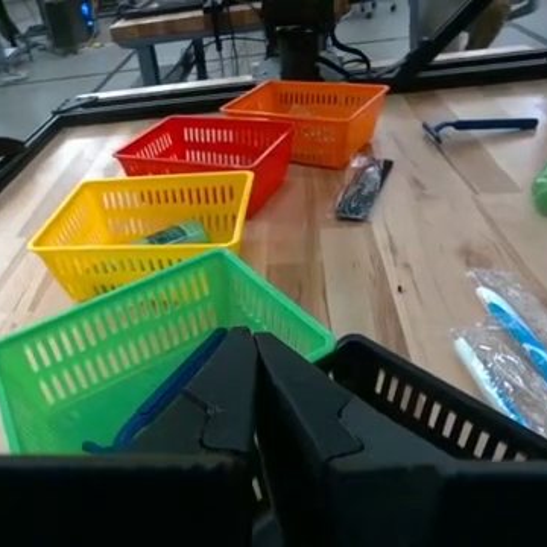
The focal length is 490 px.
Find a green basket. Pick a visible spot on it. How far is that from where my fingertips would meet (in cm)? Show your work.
Where the fingertips would meet: pixel (252, 363), depth ≈ 11.0 cm
Green basket: pixel (79, 365), depth ≈ 32.6 cm
Ahead = object depth − fingertip depth = 32.6 − 11.0 = 21.6 cm
Right of the fingertips ≈ -9.4 cm
Down from the fingertips ≈ 3.9 cm
Total distance = √(ahead² + right² + down²) = √(21.6² + (-9.4)² + 3.9²) = 23.9 cm
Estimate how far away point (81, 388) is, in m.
0.330
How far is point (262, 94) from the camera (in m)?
0.694
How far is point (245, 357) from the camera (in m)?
0.089
